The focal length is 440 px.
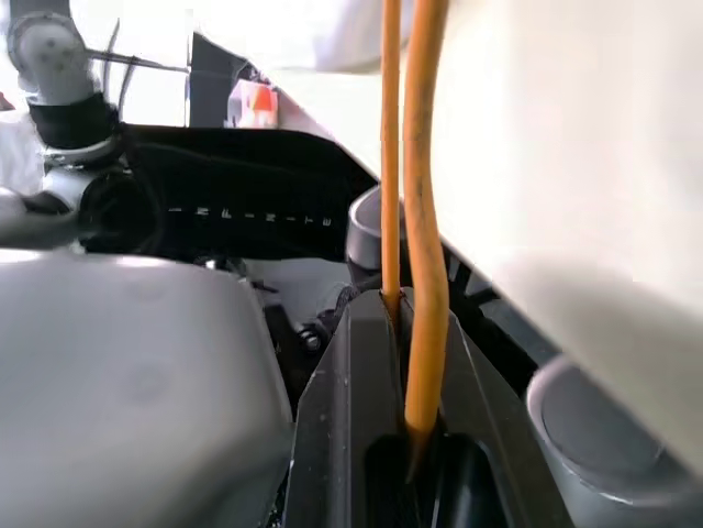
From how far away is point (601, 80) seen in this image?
0.087 meters

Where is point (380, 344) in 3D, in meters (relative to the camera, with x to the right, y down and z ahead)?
(0.005, 0.013, 0.069)

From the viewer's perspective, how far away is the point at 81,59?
33.7cm

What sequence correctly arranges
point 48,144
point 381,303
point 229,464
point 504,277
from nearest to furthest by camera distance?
point 381,303
point 504,277
point 229,464
point 48,144

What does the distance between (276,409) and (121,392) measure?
7.5 cm

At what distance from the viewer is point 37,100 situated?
0.327 m

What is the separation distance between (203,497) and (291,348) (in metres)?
0.100

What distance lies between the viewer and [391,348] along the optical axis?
6.9 cm

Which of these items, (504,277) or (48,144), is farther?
(48,144)

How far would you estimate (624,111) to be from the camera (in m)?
0.083

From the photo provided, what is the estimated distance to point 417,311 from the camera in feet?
0.192

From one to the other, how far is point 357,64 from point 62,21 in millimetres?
274

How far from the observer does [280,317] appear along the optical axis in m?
0.286

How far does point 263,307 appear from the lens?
0.941ft

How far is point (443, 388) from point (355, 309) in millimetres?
22

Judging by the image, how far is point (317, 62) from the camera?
0.671ft

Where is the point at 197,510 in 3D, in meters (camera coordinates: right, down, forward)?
(-0.067, 0.109, 0.189)

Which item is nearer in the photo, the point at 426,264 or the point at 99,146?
the point at 426,264

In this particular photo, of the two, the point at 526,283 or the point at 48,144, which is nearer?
the point at 526,283

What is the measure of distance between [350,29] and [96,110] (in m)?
0.276

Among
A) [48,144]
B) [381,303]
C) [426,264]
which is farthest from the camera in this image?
[48,144]

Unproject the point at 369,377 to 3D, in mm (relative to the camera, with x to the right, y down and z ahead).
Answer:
(3, 17, 63)

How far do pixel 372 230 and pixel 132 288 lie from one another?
8.17 inches
